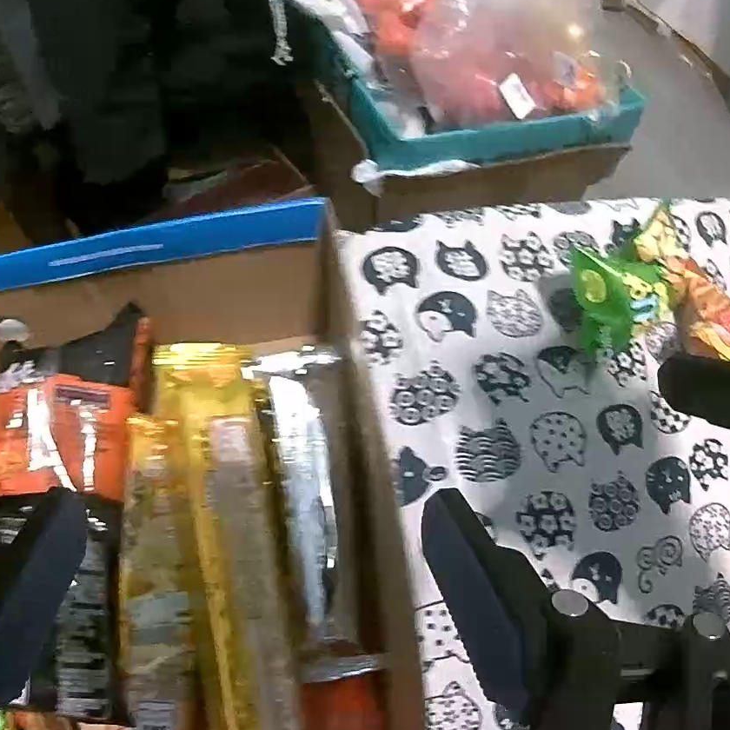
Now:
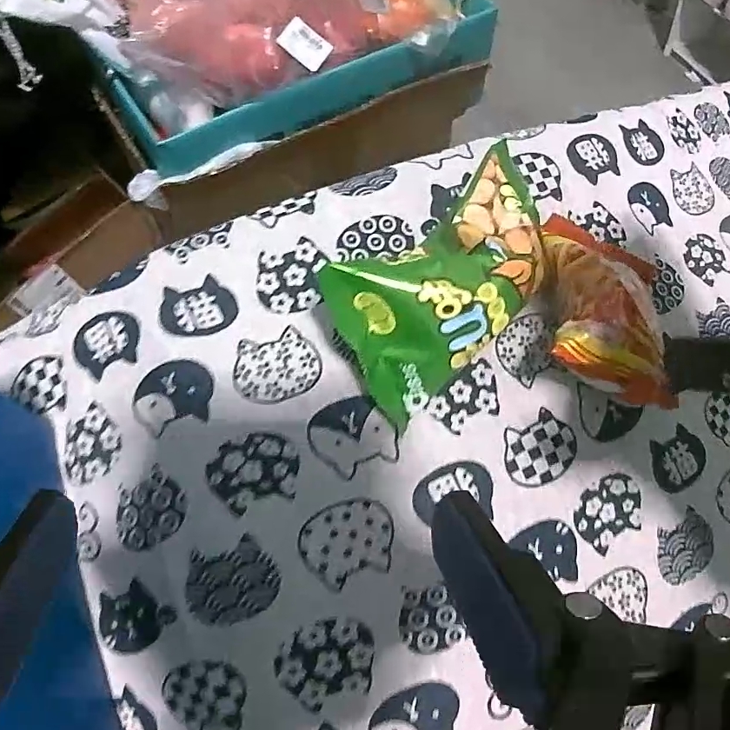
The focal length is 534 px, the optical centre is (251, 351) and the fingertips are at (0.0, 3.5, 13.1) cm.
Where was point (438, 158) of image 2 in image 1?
[615, 203]
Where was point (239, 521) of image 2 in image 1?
[496, 409]
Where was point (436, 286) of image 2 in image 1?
[631, 277]
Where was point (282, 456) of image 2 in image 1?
[520, 373]
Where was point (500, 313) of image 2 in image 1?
[664, 305]
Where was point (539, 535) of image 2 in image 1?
[668, 466]
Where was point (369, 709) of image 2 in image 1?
[572, 564]
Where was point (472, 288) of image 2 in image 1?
[651, 283]
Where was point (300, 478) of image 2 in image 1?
[531, 390]
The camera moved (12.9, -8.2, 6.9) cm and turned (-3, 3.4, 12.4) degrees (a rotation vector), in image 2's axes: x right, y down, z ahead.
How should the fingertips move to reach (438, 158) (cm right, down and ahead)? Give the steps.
Match in image 1: (615, 203)
Lens distortion: too large to triangulate
Depth by eye ≈ 27.9 cm
Right of the camera ≈ 10.7 cm
Down from the camera ≈ -11.0 cm
From the fingertips = (right, down, depth) − fingertips = (10.7, -11.0, 27.9) − (0.0, 3.5, 13.1) = (10.7, -14.5, 14.8) cm
Is that point where the fingertips would close? no
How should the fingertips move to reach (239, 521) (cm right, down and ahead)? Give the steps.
Match in image 1: (496, 409)
Lens distortion: too large to triangulate
Depth by eye ≈ 21.8 cm
Right of the camera ≈ -0.5 cm
Down from the camera ≈ 7.2 cm
From the fingertips = (right, down, depth) − fingertips = (-0.5, 7.2, 21.8) − (0.0, 3.5, 13.1) = (-0.5, 3.7, 8.7) cm
Is that point where the fingertips would close? no
